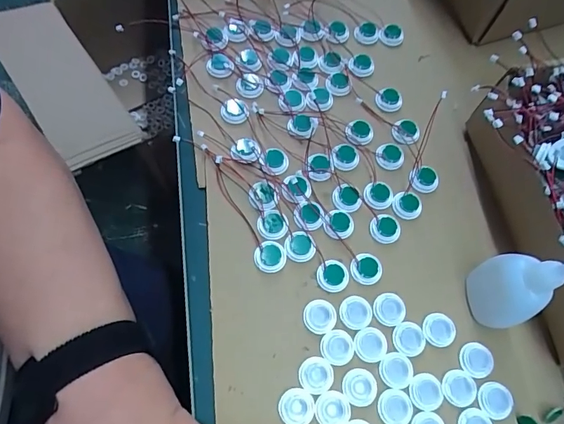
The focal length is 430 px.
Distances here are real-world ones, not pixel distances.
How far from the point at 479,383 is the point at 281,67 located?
288 millimetres

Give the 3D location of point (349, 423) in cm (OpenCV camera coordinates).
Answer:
(4.3, 13.6, 27.4)

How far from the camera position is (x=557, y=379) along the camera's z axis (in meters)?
0.303

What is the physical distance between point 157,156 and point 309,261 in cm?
72.2

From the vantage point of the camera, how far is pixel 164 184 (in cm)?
100.4

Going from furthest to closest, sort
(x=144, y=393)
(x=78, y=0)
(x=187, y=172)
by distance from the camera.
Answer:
(x=78, y=0) → (x=187, y=172) → (x=144, y=393)

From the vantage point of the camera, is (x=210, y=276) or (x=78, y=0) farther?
(x=78, y=0)

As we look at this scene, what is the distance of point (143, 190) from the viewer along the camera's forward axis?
40.39 inches

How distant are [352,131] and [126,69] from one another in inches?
41.71

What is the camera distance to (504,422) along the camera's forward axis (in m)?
0.283

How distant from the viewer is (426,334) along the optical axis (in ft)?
0.980

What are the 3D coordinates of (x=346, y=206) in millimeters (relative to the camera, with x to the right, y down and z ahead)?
(49, -4, 326)

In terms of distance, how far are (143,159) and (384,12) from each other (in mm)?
685

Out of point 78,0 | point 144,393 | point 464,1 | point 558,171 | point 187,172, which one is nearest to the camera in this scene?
point 144,393

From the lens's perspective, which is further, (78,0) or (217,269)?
(78,0)

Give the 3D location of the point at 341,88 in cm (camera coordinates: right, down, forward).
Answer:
(5.1, -10.7, 37.0)

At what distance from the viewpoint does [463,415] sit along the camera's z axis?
281 mm

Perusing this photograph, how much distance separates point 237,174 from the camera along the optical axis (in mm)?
326

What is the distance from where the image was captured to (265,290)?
30.4 cm

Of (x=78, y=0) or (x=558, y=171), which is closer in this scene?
(x=558, y=171)

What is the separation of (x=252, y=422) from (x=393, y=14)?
1.270ft

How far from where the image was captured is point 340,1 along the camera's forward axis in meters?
0.392

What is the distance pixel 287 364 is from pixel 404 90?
0.261 m
